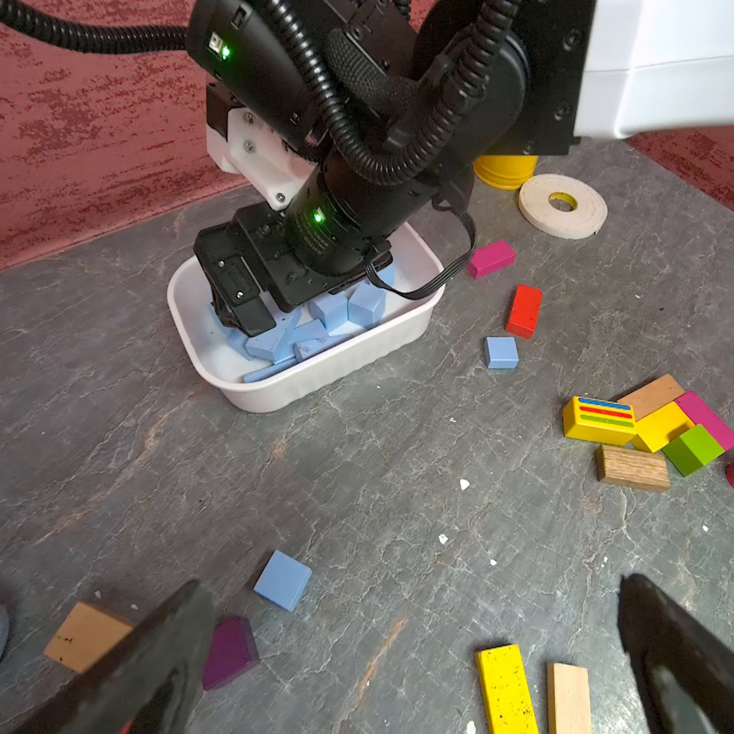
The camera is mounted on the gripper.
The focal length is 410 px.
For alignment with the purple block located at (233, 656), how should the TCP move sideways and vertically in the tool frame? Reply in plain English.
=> Centering the claw on the purple block located at (233, 656) means moving it 116 mm to the left and 189 mm down.
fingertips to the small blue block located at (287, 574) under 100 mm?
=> No
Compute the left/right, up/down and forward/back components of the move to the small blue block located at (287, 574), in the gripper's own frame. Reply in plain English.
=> In the end effector's frame, the offset from the fingertips to the small blue block located at (287, 574) is 94 mm to the left, 180 mm down and 144 mm forward.
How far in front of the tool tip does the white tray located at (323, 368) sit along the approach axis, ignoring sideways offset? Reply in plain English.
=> Only counting the approach direction, the white tray is forward of the fingertip plane by 260 mm.
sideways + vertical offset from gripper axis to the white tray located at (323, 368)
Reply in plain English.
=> The sideways and vertical offset from the gripper's axis to the white tray located at (323, 368) is 80 mm to the left and 80 mm down.
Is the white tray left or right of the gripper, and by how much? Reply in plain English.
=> Laterally, the white tray lies away from the gripper tips by 80 mm to the left.
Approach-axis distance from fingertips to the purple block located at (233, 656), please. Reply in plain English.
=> In the gripper's forward direction, the gap from the tips to the purple block located at (233, 656) measures 95 mm.
